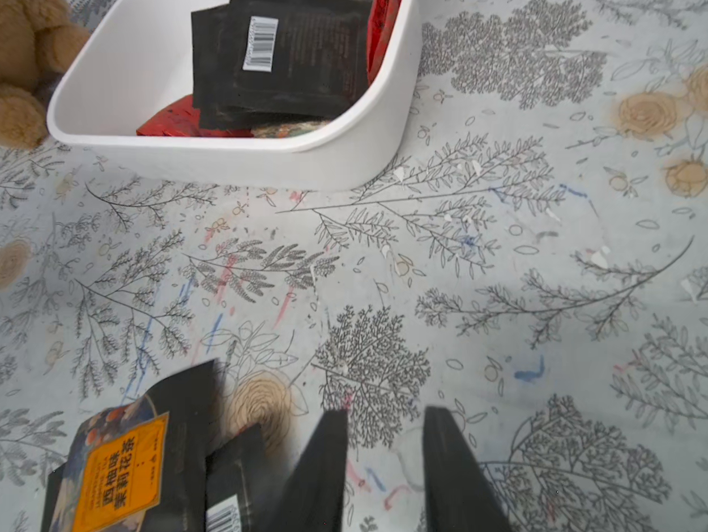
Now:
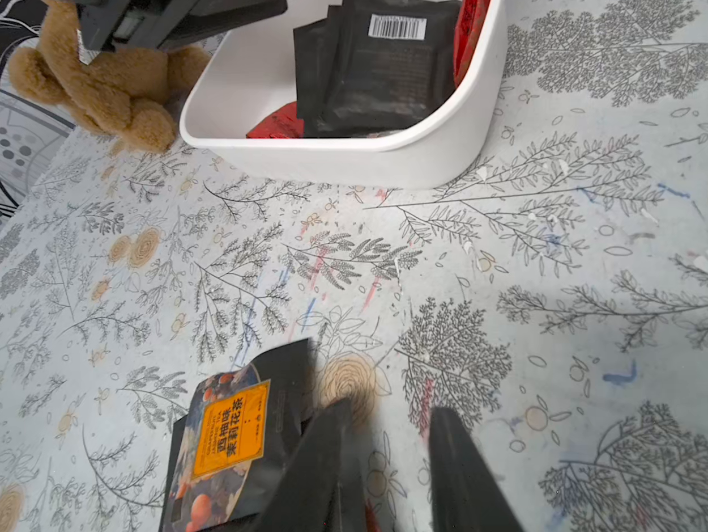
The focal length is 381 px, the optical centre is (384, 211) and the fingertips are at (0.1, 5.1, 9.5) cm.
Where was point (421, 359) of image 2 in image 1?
[339, 372]
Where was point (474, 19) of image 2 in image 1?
[386, 13]
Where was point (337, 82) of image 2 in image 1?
[242, 75]
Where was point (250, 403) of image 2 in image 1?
[143, 443]
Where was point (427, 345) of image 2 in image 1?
[346, 356]
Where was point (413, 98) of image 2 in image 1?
[326, 93]
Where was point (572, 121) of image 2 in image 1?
[483, 122]
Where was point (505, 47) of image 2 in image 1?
[419, 45]
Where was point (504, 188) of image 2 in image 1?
[421, 189]
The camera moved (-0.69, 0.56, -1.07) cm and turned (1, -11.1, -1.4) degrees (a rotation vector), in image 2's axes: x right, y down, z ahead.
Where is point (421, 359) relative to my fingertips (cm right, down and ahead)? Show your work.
Match in image 1: (339, 372)
Lens distortion: small
With the camera's turn undone = (339, 372) rotated by (-1, 11.1, 1.4) degrees = (409, 379)
Disparity in y = 379 - 359 = 20 px
Pixels from centre = 379 - 211 = 168 px
Depth = (focal length * move down - pixels from centre * move ahead) / disparity = (381 * 0.56 - 168 * (-1.07)) / 20 = (213.36 - (-179.76)) / 20 = 393.12 / 20 = 19.7 cm
Right of the camera: about 1.9 cm
Down from the camera: about 7.1 cm
From the fingertips = (right, down, depth) - fingertips = (1.9, 7.1, 19.7) - (0.1, 5.1, 9.5) = (1.8, 2.0, 10.2) cm
Between the fingers? no
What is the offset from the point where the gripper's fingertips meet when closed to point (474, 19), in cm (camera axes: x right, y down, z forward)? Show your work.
Match in image 1: (386, 13)
Lens distortion: small
With the camera's turn undone = (386, 13) rotated by (-1, 11.1, 1.4) degrees = (465, 18)
Disparity in x = 465 - 474 = -9 px, too small to triangulate
Estimated depth: about 22.2 cm
Right of the camera: about 5.2 cm
Down from the camera: about -10.4 cm
From the fingertips = (right, down, depth) - fingertips = (5.2, -10.4, 22.2) - (0.1, 5.1, 9.5) = (5.1, -15.5, 12.7) cm
Between the fingers? no
